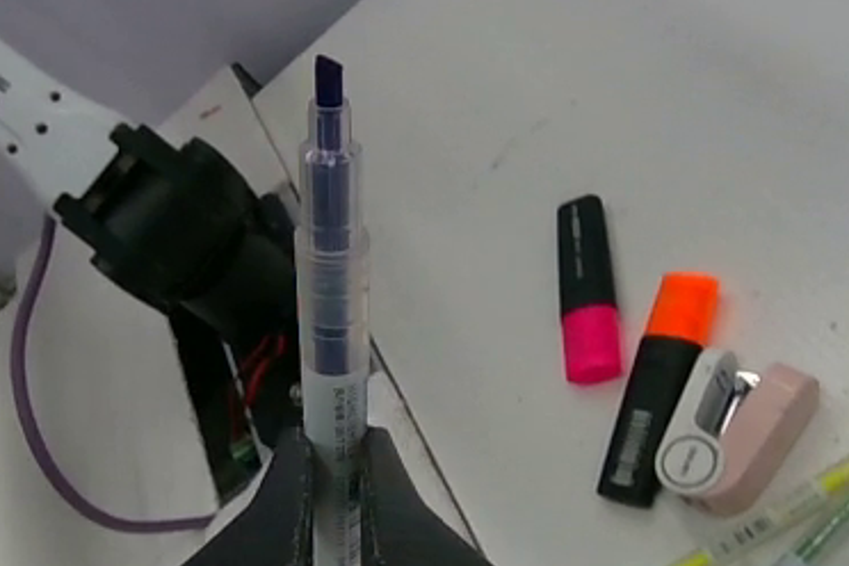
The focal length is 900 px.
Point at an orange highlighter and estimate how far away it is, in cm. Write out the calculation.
Location: (685, 306)
Edges: (620, 501), (695, 275)
Span in the image = sqrt((695 - 620)^2 + (501 - 275)^2) = 238 px
True span: about 10.4 cm
Distance from the camera = focal length * true span / span in the image = 900 * 10.4 / 238 = 39.3 cm
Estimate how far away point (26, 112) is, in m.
0.447
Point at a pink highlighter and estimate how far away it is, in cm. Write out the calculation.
Location: (585, 252)
Edges: (559, 292), (616, 288)
Span in the image = sqrt((616 - 559)^2 + (292 - 288)^2) = 57 px
True span: about 2.6 cm
Distance from the camera = focal length * true span / span in the image = 900 * 2.6 / 57 = 41.1 cm
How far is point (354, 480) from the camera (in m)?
0.136
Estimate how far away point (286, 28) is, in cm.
76.4
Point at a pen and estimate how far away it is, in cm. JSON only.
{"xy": [761, 526], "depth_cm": 33.3}
